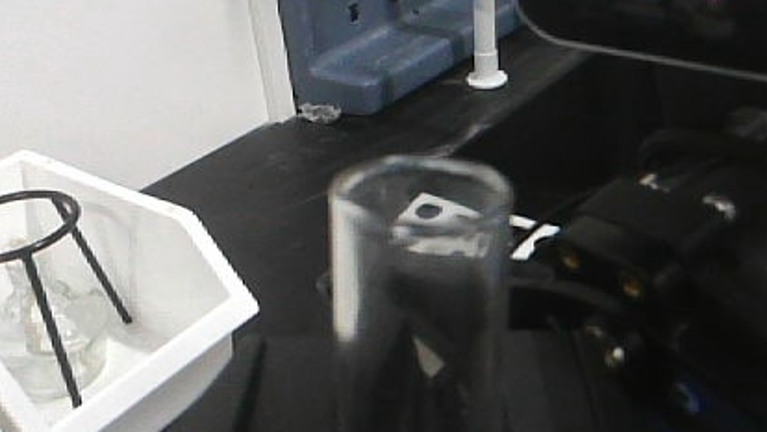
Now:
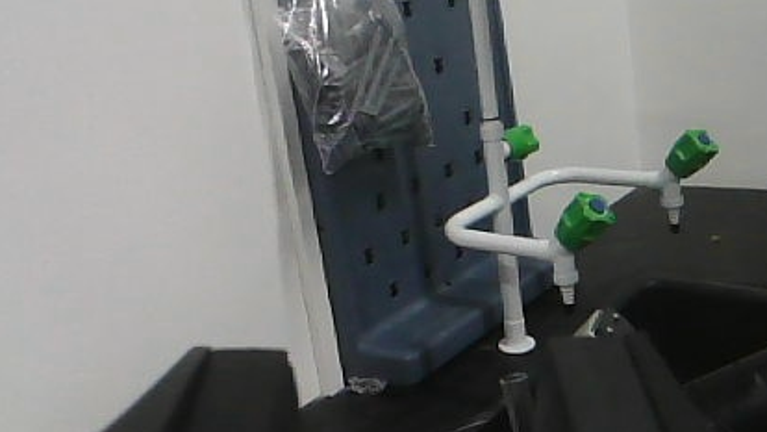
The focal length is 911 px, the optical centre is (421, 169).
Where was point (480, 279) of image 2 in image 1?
[452, 9]
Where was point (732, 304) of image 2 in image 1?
hidden
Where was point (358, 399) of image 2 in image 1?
[310, 127]
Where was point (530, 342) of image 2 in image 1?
[502, 76]
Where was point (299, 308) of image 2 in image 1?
[244, 24]
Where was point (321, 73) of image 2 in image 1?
out of view
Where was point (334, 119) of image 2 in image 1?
out of view
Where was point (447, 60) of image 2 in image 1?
out of view
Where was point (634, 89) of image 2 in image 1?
out of view
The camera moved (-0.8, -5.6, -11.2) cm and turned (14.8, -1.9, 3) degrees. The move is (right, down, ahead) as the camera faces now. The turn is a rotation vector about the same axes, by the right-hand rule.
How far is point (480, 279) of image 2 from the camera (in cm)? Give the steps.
Same point in image 1: (452, 9)
Lens distortion: small
With the camera's turn undone = (452, 9) rotated by (-14.8, 1.9, -3) degrees = (480, 244)
Disparity in y = 244 − 279 = -35 px
Pixels from centre = 244 − 169 = 75 px
Depth = (focal length × move down − pixels from centre × move ahead) ÷ disparity = (911 × (-5.6) − 75 × (-11.2)) ÷ (-35) = (-5101.6 − (-840)) ÷ (-35) = -4261.6 ÷ (-35) = 121.8 cm
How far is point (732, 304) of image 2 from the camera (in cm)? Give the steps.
Same point in image 1: hidden, so can't triangulate
Depth by eye ≈ 115.3 cm
